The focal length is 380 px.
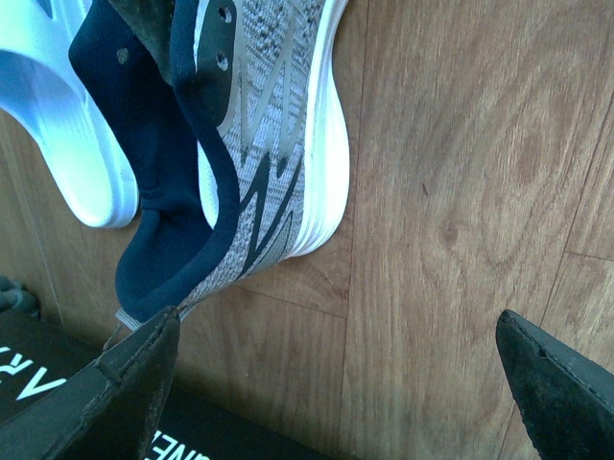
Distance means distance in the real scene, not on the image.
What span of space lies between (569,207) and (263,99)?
145 millimetres

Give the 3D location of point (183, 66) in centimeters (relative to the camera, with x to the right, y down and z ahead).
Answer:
(-3.3, -4.6, 10.3)

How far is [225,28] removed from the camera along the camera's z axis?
4.41 inches

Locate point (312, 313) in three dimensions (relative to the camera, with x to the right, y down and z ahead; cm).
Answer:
(0.4, 5.5, 26.3)

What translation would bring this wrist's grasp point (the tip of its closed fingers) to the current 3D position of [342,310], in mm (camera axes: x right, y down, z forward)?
(16, 27, 150)

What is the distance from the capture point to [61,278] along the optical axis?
401mm

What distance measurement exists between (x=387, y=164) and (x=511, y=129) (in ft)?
0.197

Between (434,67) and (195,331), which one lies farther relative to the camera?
(195,331)

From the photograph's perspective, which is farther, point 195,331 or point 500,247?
point 195,331

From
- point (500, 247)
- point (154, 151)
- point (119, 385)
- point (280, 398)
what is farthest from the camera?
point (280, 398)

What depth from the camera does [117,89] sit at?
0.130 meters

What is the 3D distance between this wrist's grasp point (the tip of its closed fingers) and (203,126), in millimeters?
72

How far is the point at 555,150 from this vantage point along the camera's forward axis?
0.549 ft

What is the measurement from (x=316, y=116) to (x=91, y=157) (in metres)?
0.190

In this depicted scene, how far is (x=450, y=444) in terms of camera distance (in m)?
0.251

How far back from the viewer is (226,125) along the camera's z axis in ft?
0.416

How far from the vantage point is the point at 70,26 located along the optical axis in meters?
0.236

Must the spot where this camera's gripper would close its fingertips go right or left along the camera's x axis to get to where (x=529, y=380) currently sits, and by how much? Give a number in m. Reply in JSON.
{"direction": "right", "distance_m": 0.043}

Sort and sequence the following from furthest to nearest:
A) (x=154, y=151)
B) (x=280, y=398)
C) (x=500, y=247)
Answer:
(x=280, y=398) > (x=500, y=247) > (x=154, y=151)

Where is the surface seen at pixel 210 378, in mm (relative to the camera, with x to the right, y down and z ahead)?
(-87, 130, 344)

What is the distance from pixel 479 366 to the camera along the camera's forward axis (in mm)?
222

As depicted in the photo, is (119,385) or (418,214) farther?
(418,214)

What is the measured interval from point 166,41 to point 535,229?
18.0cm

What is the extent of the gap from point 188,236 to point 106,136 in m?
0.129

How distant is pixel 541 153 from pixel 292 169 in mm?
112

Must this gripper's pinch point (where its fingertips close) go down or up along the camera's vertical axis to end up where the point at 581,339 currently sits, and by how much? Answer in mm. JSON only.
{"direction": "down", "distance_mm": 31}

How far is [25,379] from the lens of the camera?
0.977 feet
